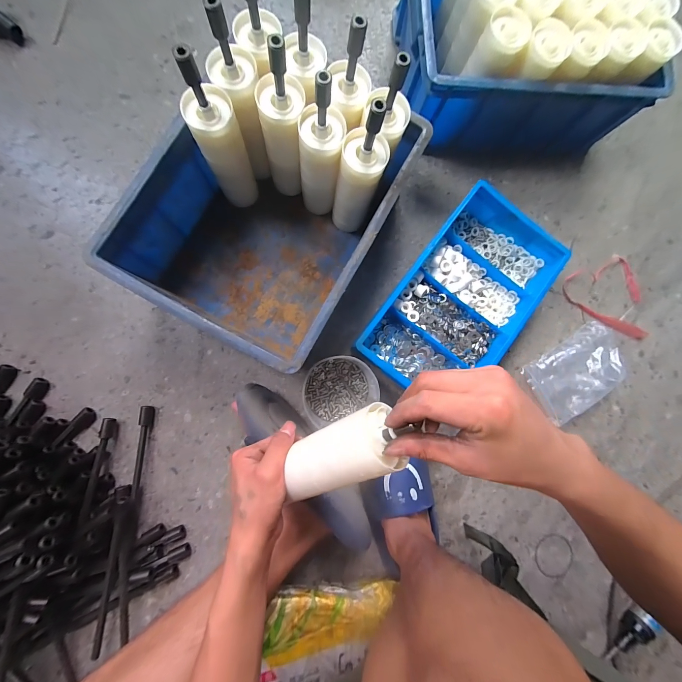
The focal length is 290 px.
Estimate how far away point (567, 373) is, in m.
0.512
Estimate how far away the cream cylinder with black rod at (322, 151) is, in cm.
40.4
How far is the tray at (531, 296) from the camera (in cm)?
49.8
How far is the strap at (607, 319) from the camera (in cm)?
57.0
